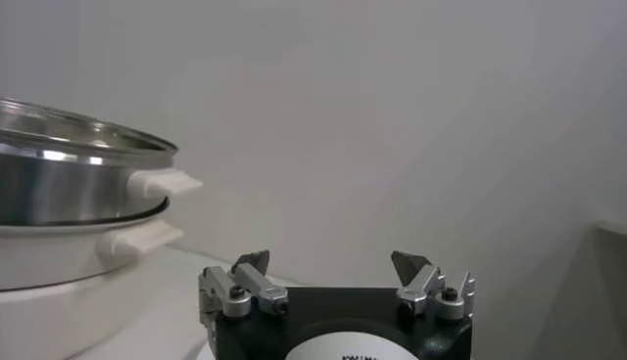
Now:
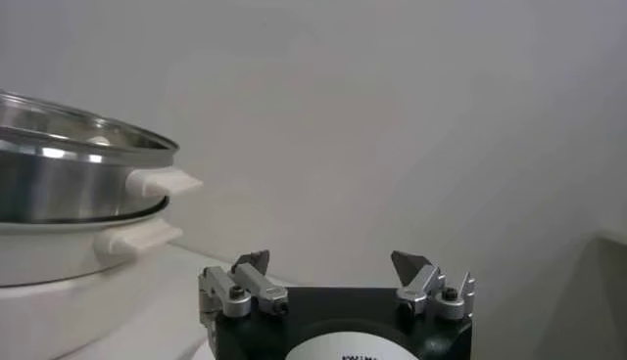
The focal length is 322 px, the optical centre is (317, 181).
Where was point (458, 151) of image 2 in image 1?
[456, 147]
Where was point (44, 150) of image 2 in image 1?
[45, 152]
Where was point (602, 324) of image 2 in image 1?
[601, 316]
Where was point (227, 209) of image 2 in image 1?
[227, 211]
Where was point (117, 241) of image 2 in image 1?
[119, 242]
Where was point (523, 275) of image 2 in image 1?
[523, 269]
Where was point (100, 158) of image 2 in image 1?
[100, 160]
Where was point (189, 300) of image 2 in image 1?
[191, 302]
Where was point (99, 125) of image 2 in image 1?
[98, 129]
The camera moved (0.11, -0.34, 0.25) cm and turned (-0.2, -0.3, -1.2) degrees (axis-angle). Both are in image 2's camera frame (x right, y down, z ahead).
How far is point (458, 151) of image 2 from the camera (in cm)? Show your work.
Same point in image 1: (456, 147)
Lens distortion: small
With the camera's turn undone = (456, 147) rotated by (0.2, 0.3, 1.2) degrees = (459, 149)
Disparity in y = 149 - 151 = -2 px, too small to triangulate
Depth by eye: about 57.7 cm
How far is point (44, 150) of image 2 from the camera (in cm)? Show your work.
Same point in image 1: (45, 152)
Lens distortion: small
With the camera's turn undone = (45, 152) rotated by (0.2, 0.3, 1.2) degrees = (48, 145)
Disparity in y = 145 - 150 = -5 px, too small to triangulate
Depth by eye: about 24.1 cm
